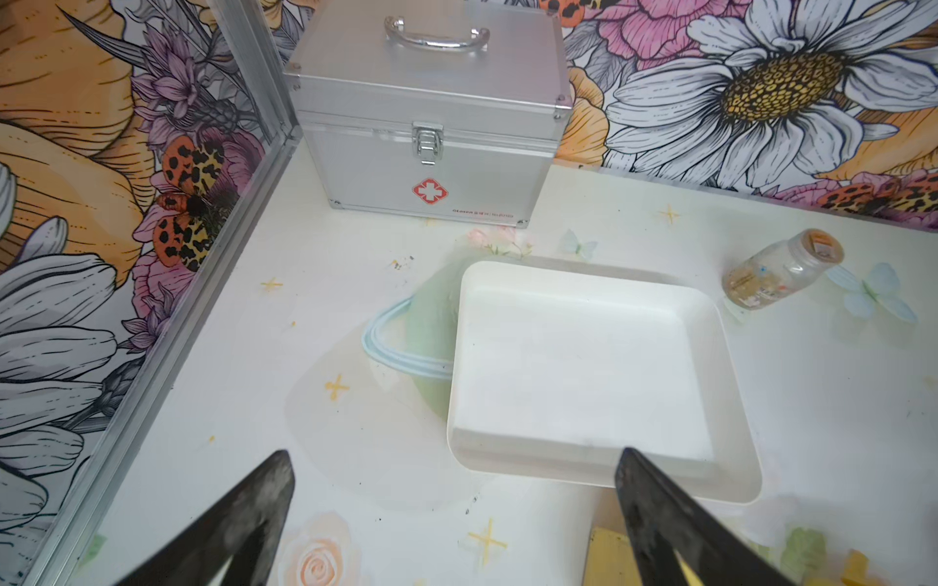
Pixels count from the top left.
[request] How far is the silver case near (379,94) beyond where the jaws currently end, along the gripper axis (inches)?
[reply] 10.5
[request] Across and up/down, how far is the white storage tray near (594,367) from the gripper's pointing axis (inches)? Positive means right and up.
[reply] 5.6, -5.6
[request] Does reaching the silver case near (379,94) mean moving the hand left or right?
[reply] left
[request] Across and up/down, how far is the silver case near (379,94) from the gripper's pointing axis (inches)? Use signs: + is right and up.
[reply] -2.8, 3.8
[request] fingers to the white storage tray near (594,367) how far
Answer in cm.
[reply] 29.2
